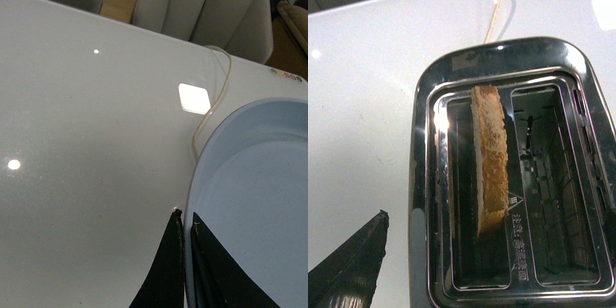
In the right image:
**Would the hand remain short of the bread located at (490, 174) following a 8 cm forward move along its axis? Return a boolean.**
false

